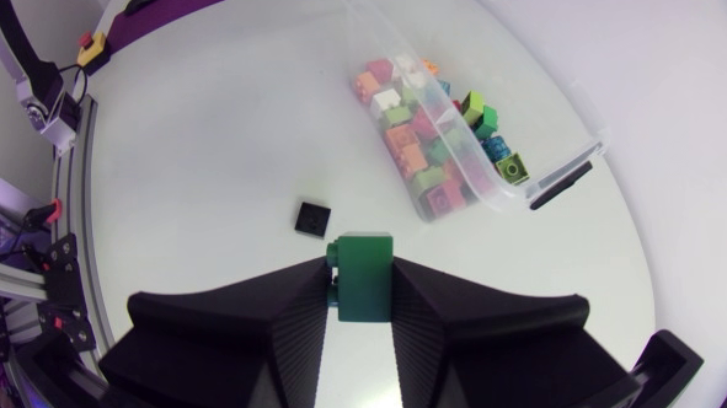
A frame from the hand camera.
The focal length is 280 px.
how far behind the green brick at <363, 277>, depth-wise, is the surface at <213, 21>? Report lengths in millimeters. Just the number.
307

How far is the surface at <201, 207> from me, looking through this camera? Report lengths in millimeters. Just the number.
298

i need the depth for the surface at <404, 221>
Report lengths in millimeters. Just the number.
321

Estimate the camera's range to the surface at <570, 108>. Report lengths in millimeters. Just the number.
220

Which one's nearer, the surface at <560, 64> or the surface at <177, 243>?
surface at <560, 64>

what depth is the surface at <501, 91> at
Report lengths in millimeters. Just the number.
299

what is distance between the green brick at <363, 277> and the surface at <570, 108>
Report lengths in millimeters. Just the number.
276

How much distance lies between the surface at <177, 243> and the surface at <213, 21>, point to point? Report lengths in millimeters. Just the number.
429

